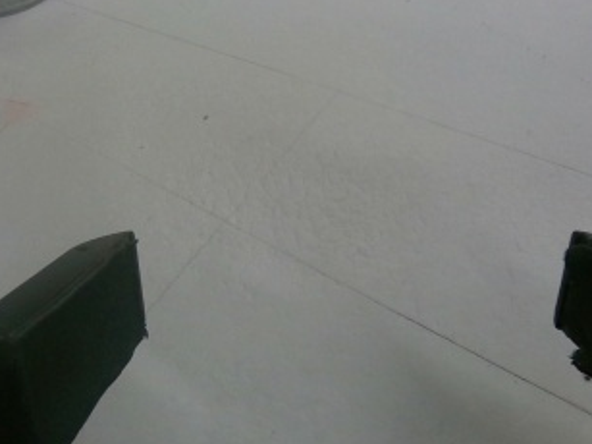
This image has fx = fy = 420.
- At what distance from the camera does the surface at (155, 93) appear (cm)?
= 23.4
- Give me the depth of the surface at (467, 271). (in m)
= 0.155
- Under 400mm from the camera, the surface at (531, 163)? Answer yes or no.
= yes
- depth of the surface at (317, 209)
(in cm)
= 17.8
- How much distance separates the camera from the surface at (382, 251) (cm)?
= 16.3
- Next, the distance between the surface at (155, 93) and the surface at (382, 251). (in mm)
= 156
